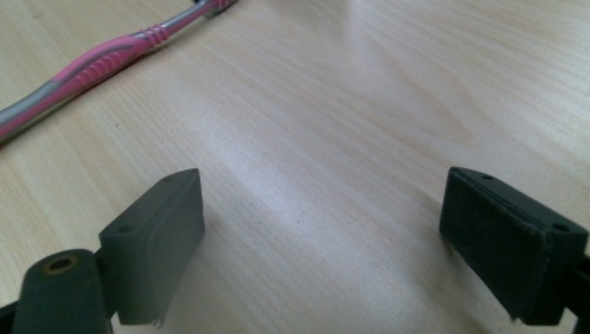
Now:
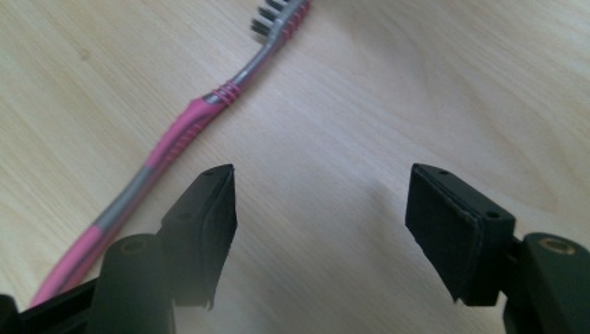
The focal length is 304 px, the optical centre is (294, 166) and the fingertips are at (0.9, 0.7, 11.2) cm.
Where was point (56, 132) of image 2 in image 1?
out of view
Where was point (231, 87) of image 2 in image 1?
[159, 29]
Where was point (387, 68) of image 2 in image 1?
[308, 33]
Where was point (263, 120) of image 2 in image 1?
[189, 64]
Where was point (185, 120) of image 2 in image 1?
[105, 47]
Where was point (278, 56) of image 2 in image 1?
[212, 21]
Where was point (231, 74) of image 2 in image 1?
[161, 21]
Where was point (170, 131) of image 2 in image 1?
[85, 55]
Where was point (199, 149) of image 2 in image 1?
[118, 84]
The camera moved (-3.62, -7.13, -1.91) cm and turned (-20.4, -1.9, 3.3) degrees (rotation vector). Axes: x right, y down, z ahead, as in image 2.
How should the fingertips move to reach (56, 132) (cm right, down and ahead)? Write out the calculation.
Match in image 1: out of view, so can't triangulate
Estimated depth: about 14.5 cm
Right of the camera = (x - centre x) * depth / focal length = (56 - 294) * 14.5 / 304 = -11.4 cm
Down from the camera = (y - centre y) * depth / focal length = (132 - 166) * 14.5 / 304 = -1.6 cm
Offset = (right, down, depth) - fingertips = (-11.4, -1.6, 14.5) - (0.9, 0.7, 11.2) = (-12.3, -2.3, 3.3) cm
Between the fingers? no
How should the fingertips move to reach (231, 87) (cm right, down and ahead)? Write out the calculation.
Match in image 1: (159, 29)
Lens distortion: small
With the camera's turn undone = (159, 29) rotated by (20.4, 1.9, -3.3) degrees = (123, -119)
Disparity in y = -119 - 87 = -206 px
Pixels from centre = -119 - 166 = -285 px
Depth = (focal length * move down - pixels from centre * move ahead) / disparity = (304 * (-7.13) - (-285) * (-1.91)) / (-206) = (-2167.52 - 544.35) / (-206) = -2711.87 / (-206) = 13.2 cm
Right of the camera = (x - centre x) * depth / focal length = (231 - 294) * 13.2 / 304 = -2.7 cm
Down from the camera = (y - centre y) * depth / focal length = (87 - 166) * 13.2 / 304 = -3.4 cm
Offset = (right, down, depth) - fingertips = (-2.7, -3.4, 13.2) - (0.9, 0.7, 11.2) = (-3.6, -4.1, 2.0) cm
Between the fingers? no
